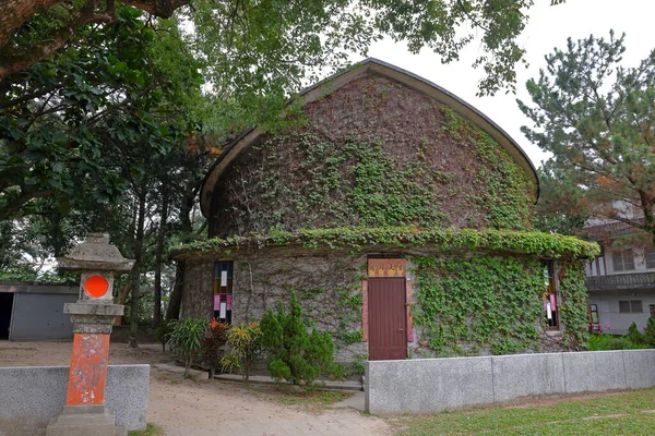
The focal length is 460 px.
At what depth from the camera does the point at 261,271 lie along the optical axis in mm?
11344

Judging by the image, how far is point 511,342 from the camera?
1134cm

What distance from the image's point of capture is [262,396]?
9086 millimetres

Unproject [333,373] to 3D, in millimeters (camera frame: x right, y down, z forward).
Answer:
(117, 3030, 9039)

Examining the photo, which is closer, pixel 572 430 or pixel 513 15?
pixel 572 430

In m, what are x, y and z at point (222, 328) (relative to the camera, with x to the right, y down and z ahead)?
(-2.46, 2.59, 10.84)

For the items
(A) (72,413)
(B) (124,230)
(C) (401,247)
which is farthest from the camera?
(B) (124,230)

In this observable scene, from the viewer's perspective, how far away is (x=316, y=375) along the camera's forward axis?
892 centimetres

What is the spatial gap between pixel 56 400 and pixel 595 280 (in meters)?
31.0

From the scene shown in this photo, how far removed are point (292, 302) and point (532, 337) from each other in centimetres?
651

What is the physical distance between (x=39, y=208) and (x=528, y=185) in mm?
15674

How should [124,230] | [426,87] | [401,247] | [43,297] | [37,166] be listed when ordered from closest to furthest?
[37,166], [401,247], [426,87], [124,230], [43,297]

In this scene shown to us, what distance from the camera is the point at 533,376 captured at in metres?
8.59

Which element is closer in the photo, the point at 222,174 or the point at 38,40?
the point at 38,40

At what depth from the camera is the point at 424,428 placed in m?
6.62

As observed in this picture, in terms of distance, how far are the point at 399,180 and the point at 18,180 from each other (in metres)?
8.25

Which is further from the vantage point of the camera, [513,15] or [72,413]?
[513,15]

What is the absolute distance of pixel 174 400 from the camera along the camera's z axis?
8516 millimetres

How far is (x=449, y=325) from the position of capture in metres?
11.0

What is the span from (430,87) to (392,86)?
1.08 meters

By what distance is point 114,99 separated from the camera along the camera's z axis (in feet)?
37.1

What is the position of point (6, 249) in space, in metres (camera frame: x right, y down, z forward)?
(-17.49, 1.69, 25.25)

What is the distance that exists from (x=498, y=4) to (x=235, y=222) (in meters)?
8.47
